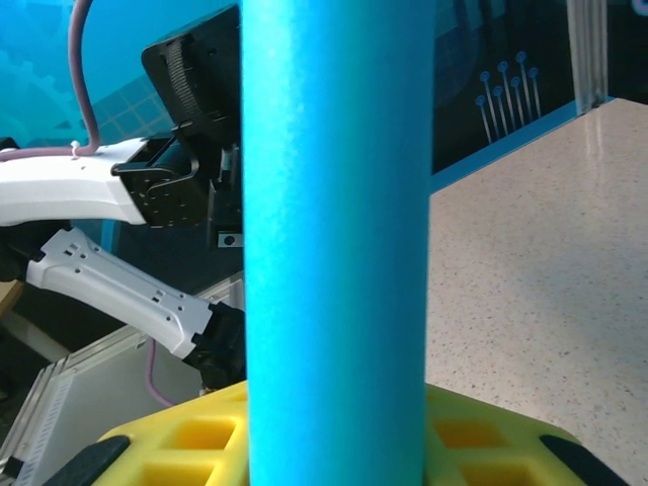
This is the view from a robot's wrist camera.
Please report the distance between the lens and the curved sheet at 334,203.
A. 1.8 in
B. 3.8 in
A
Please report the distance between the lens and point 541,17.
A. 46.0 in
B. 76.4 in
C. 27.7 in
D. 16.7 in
C
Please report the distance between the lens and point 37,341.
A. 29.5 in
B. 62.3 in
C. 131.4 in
B
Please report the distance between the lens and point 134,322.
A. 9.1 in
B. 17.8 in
B
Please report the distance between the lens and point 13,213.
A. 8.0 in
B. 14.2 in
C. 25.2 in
B
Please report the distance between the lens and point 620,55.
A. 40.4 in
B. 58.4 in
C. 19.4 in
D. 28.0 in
D
